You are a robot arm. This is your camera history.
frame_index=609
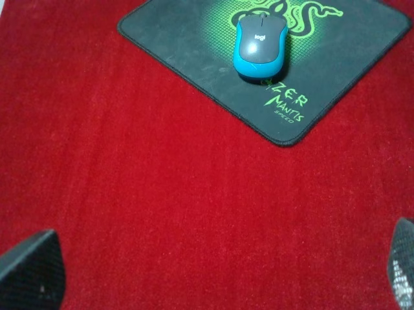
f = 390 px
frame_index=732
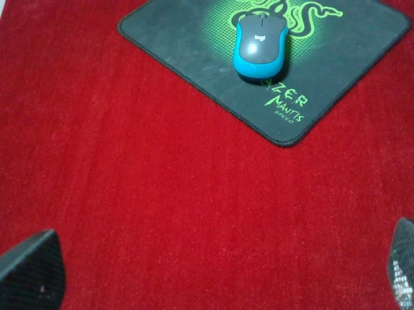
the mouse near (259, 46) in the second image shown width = 5.4 centimeters
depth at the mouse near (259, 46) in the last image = 41.7 centimeters
